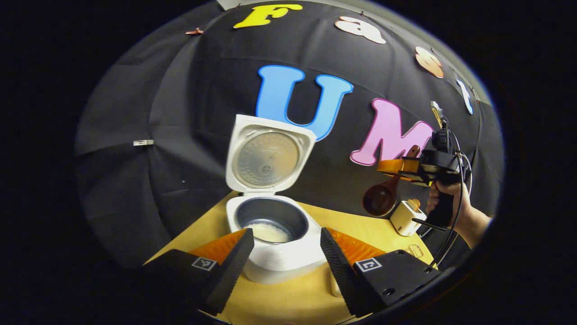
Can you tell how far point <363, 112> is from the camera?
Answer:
43.8 cm
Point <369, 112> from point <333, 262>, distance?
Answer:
53.2 cm
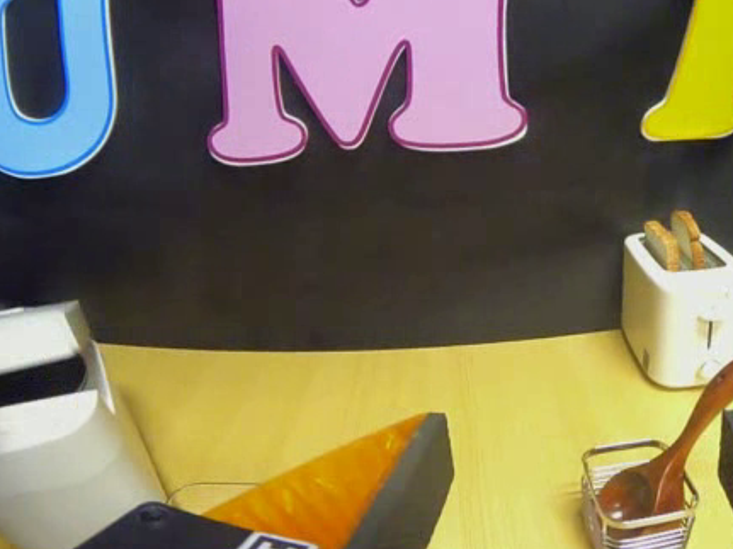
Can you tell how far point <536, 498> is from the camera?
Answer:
47.0 cm
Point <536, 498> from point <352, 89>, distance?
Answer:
49.8 cm
